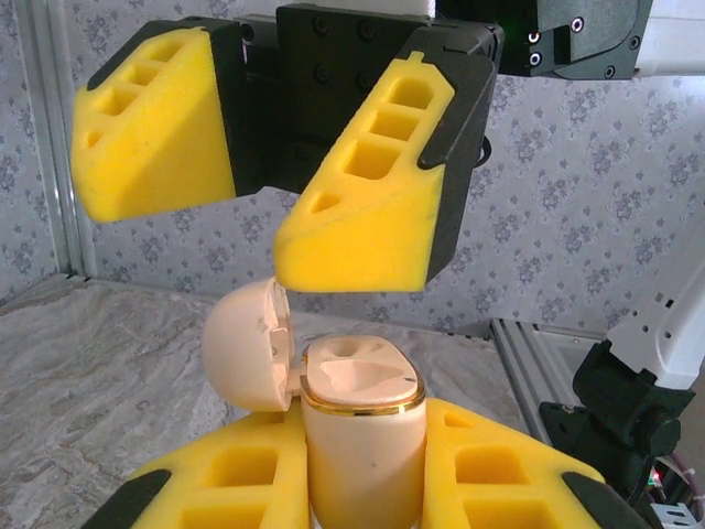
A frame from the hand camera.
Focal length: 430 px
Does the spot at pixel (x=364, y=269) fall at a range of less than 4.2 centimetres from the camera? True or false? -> False.
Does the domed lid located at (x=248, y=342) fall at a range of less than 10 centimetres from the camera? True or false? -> True.
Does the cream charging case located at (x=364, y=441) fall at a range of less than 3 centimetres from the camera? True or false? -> False.
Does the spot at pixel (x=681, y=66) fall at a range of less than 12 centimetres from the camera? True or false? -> False.
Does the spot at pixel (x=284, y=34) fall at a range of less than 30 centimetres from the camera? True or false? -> True.
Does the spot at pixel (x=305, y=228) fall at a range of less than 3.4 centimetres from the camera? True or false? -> False.
